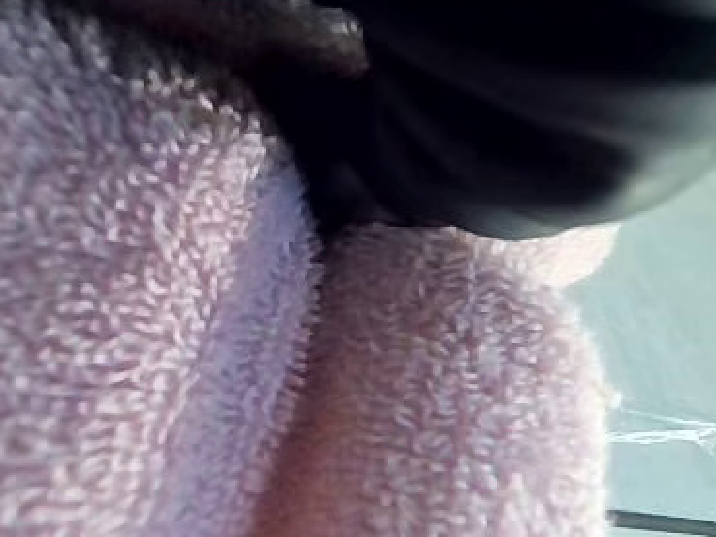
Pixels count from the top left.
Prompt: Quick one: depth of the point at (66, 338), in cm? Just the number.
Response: 5.8

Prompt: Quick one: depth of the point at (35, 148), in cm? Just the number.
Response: 5.8

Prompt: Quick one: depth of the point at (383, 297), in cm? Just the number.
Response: 7.6

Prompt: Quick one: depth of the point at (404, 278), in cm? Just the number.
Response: 7.6

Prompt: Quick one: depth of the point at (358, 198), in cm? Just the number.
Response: 7.7

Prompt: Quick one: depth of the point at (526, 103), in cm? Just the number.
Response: 6.6

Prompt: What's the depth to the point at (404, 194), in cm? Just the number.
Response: 7.5

